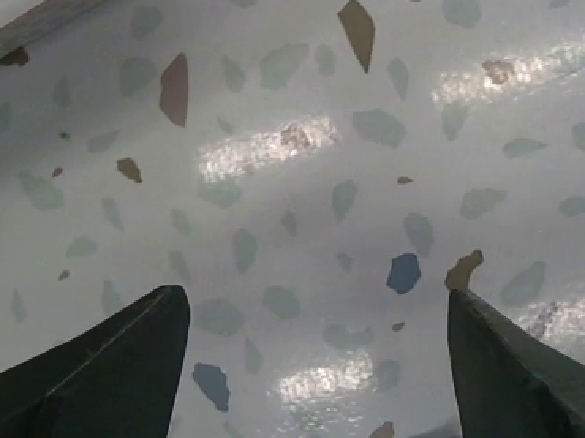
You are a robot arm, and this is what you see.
Input: Is it the case that the spot at pixel (x=549, y=361) is closer to the camera than the spot at pixel (x=220, y=59)? Reply YES or NO.
Output: YES
Input: Is the spot at pixel (x=361, y=217) or is the spot at pixel (x=181, y=315) the farther one from the camera?
Output: The spot at pixel (x=361, y=217)
Input: distance camera the spot at pixel (x=432, y=214)
Output: Approximately 22.6 cm
Input: Along the viewing direction, how far away is the spot at pixel (x=445, y=296)?
Output: Approximately 22.8 cm
Input: What's the camera depth reading for the spot at pixel (x=389, y=212)?
Output: Approximately 23.0 cm
